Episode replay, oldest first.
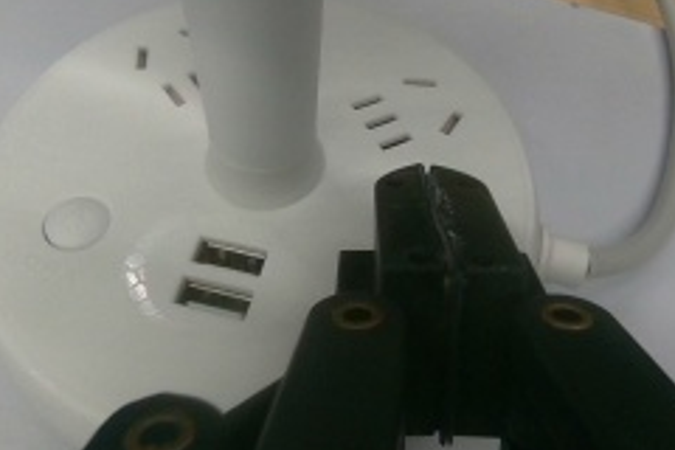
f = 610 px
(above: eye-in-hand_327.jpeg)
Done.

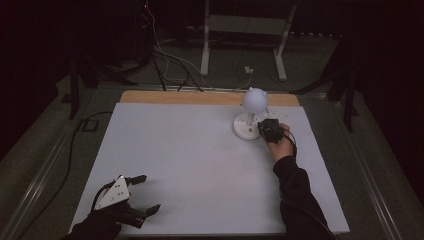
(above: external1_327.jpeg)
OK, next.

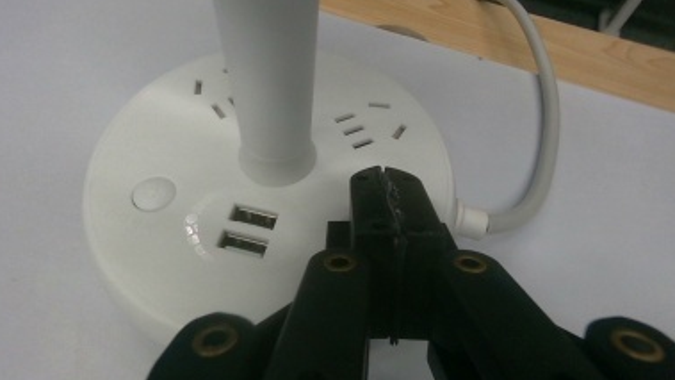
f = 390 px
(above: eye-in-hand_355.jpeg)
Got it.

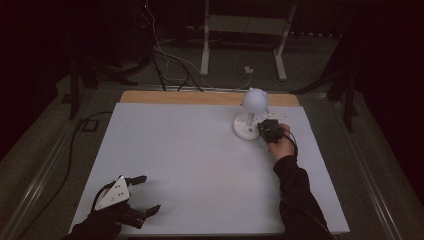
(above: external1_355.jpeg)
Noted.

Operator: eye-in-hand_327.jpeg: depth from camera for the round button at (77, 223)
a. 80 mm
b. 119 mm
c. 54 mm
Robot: b
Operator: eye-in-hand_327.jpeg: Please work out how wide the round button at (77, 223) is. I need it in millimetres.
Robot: 12 mm
